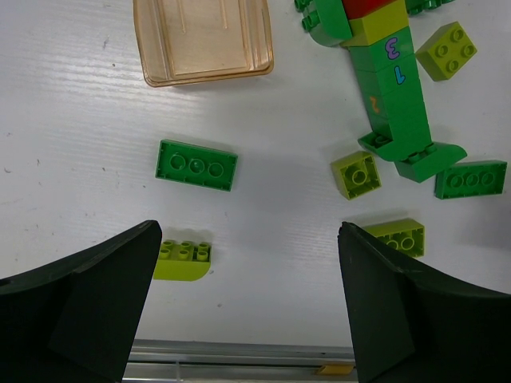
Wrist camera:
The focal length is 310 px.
**If paint floods the photo upward from the bottom, does the green brick at pixel (184,163) stay clear of it longer than the lime brick at pixel (449,48)?**
no

**Is the x-value of the green brick at pixel (184,163) larger than that of the lime brick at pixel (449,48) in the image?**
no

**A curtain drawn across the picture starting from the right side would cover which first, the green brick at pixel (184,163) or the lime brick at pixel (449,48)?**
the lime brick

**Which is nearer to bumping into the top border of the picture: the green brick at pixel (184,163) or the lime brick at pixel (449,48)?**
the lime brick

